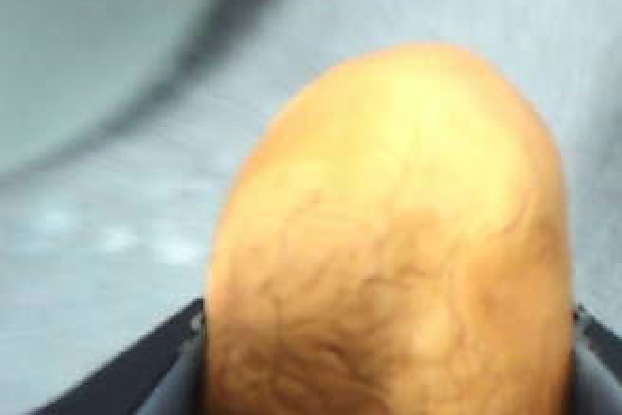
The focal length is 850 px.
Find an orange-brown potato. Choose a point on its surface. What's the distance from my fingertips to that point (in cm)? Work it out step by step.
Where the fingertips would meet: pixel (393, 319), depth ~ 13.4 cm
Orange-brown potato: pixel (389, 288), depth ~ 9.4 cm
Forward = object depth - fingertip depth = 9.4 - 13.4 = -4.0 cm
Right of the fingertips ~ 0.0 cm
Down from the fingertips ~ -1.1 cm
Straight-line distance = sqrt(forward**2 + right**2 + down**2) = sqrt((-4.0)**2 + 0.0**2 + (-1.1)**2) = 4.1 cm
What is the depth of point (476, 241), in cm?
9.8
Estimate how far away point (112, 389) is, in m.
0.098
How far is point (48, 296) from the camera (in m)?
0.308
